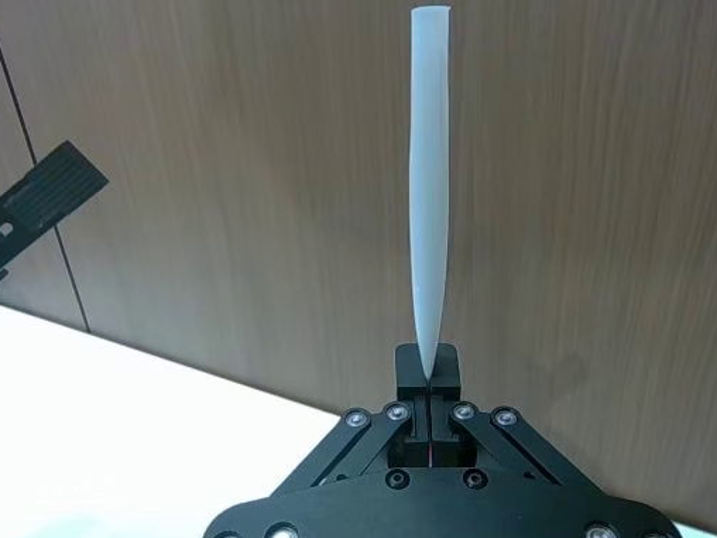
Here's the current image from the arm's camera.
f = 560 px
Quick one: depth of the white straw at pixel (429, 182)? Approx. 150mm
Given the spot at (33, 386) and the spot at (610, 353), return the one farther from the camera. The spot at (33, 386)
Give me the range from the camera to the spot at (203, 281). Approx. 511mm
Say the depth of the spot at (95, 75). Approx. 475mm
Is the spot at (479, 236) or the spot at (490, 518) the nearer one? The spot at (490, 518)
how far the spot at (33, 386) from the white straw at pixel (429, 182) Approx. 553mm
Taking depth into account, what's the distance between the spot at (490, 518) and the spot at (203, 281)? Approx. 440mm
